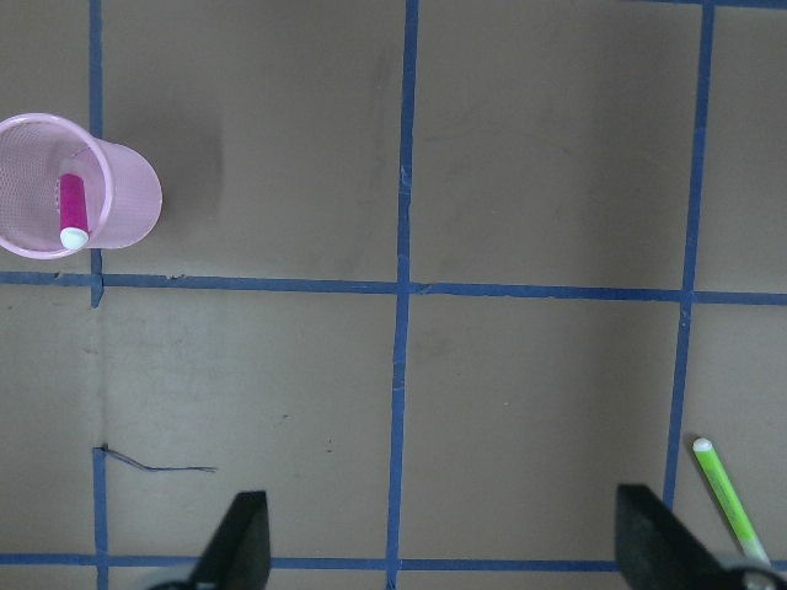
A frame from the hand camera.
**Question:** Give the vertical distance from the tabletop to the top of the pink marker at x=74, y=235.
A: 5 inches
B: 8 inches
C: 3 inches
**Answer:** A: 5 inches

